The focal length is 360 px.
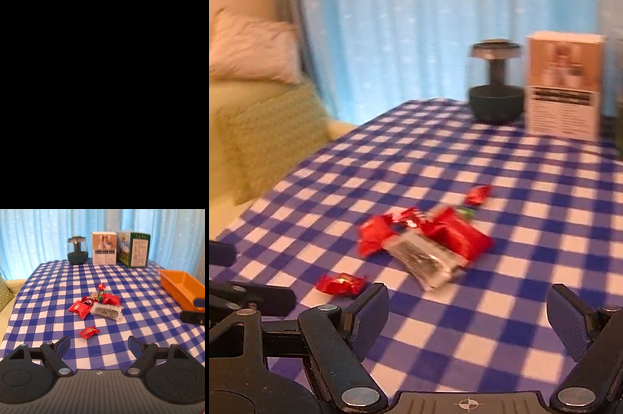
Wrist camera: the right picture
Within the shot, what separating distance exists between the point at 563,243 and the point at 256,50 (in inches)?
54.71

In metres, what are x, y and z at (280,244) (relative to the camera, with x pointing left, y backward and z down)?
(0.171, -0.441, 0.046)

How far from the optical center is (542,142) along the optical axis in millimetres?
603

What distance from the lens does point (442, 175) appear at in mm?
538

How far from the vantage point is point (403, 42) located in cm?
113.8

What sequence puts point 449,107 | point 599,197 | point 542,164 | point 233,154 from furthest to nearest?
1. point 233,154
2. point 449,107
3. point 542,164
4. point 599,197

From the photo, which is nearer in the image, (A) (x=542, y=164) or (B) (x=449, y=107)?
(A) (x=542, y=164)

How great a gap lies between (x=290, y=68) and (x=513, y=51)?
104.9cm

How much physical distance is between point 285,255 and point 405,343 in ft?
0.66

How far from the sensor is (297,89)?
1368 mm

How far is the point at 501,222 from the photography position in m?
0.42

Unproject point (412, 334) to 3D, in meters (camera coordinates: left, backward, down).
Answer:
(0.004, -0.300, 0.108)

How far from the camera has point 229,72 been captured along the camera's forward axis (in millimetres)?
1243

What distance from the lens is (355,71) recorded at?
4.575 feet

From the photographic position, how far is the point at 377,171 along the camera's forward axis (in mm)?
578

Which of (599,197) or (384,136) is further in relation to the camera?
(384,136)

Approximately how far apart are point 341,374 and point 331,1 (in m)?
1.55

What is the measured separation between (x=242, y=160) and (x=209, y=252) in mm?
1144

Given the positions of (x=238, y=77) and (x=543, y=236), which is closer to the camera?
(x=543, y=236)

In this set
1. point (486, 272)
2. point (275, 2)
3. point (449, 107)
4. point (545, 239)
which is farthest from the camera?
point (275, 2)

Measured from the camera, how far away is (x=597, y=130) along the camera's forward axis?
584 mm

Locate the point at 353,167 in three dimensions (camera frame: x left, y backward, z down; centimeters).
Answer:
(10.4, -60.3, -6.5)

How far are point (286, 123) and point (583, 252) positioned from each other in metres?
1.20
